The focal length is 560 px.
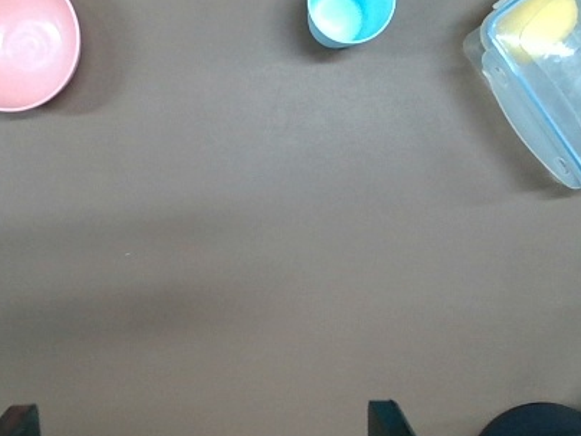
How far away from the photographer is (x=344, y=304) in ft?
1.949

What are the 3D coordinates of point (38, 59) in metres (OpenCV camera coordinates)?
(-0.251, -0.158, 0.531)

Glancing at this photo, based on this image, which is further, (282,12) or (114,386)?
(114,386)

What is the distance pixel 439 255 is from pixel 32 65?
458 mm

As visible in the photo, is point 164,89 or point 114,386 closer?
point 164,89

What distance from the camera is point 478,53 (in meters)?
0.546

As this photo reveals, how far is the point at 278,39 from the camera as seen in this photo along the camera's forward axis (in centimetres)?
55.1

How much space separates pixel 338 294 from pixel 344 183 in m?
0.116

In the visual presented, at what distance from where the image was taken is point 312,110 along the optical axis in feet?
1.848

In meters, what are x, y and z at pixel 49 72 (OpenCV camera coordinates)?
(-0.239, -0.144, 0.530)

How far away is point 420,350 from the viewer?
608 millimetres

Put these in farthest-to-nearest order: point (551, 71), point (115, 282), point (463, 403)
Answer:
1. point (463, 403)
2. point (115, 282)
3. point (551, 71)

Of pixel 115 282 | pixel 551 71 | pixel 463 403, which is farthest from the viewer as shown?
pixel 463 403

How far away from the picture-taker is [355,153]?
57.3 centimetres

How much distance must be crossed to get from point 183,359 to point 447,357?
0.927 ft

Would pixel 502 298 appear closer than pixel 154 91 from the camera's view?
No

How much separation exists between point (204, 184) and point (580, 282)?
0.407 metres

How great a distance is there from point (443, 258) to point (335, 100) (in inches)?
7.85

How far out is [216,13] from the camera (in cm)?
54.2

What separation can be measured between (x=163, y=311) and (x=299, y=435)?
201mm

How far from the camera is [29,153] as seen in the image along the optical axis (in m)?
0.546

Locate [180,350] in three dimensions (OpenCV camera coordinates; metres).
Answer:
(-0.118, 0.141, 0.588)

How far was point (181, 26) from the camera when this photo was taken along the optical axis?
1.777ft
